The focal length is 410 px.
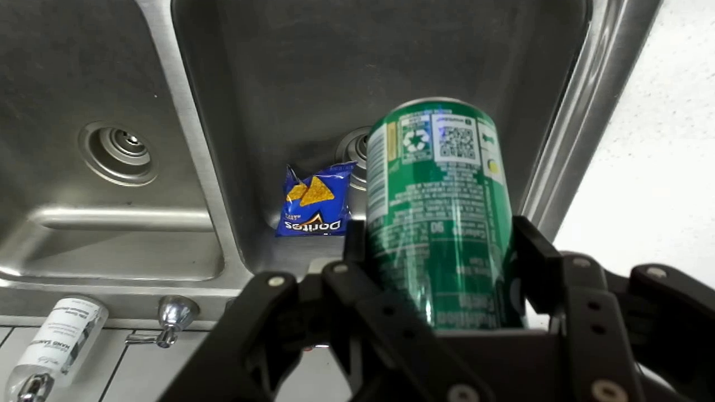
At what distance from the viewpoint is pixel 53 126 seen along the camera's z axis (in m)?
0.549

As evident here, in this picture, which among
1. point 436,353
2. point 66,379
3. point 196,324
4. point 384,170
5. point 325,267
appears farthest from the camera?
point 196,324

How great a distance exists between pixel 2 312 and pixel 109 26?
0.480 metres

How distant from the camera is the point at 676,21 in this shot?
32.5cm

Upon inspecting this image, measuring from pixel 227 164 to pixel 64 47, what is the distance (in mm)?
228

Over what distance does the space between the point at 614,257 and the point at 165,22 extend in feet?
1.819

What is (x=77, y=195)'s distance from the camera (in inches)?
24.42

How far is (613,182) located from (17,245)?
0.797 metres

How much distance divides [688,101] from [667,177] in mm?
88

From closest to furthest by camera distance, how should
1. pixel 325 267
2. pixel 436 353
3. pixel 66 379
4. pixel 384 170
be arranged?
pixel 436 353 → pixel 325 267 → pixel 384 170 → pixel 66 379

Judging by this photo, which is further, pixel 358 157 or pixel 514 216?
pixel 358 157

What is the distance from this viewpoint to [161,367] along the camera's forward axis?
0.608 m

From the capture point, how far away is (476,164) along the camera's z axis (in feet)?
0.487

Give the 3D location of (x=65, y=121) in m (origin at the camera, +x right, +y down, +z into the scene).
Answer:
(-0.392, -0.105, 0.545)

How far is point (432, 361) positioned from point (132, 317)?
0.674 meters

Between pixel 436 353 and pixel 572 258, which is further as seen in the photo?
pixel 572 258

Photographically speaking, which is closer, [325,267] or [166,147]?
[325,267]

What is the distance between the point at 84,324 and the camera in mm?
566

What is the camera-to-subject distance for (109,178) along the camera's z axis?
60.3 cm

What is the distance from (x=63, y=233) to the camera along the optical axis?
622 millimetres

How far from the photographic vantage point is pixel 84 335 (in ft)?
1.845

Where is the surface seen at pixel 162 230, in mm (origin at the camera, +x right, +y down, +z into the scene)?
(-301, 45, 625)

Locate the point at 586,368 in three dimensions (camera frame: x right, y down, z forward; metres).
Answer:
(0.041, 0.030, 0.074)
